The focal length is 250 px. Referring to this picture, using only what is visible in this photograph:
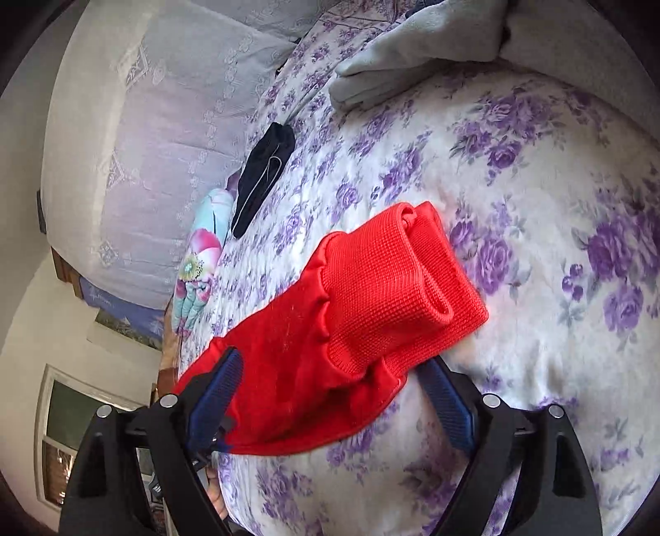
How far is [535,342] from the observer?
6.3cm

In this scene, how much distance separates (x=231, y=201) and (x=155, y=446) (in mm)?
929

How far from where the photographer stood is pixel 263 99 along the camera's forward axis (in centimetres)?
58.0

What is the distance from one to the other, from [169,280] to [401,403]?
1.358 metres

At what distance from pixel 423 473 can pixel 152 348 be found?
2.166 m

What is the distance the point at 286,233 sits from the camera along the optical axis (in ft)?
1.029

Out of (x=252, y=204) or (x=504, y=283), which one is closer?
(x=504, y=283)

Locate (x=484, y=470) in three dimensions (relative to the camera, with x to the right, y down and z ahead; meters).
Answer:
(0.038, 0.047, 0.041)

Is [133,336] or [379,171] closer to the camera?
[379,171]

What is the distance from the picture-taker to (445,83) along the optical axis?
14.5cm

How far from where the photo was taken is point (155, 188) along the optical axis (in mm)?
782

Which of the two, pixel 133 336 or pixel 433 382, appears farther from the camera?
pixel 133 336

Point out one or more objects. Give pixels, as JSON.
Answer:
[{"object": "grey cloth", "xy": [411, 46]}]

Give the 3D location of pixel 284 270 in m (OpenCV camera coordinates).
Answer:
(-0.052, -0.012, 0.277)

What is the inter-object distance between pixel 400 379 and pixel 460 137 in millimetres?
141

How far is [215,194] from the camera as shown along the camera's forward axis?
82.7 centimetres

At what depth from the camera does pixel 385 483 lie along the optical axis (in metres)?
0.093

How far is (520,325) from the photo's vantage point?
0.070 metres
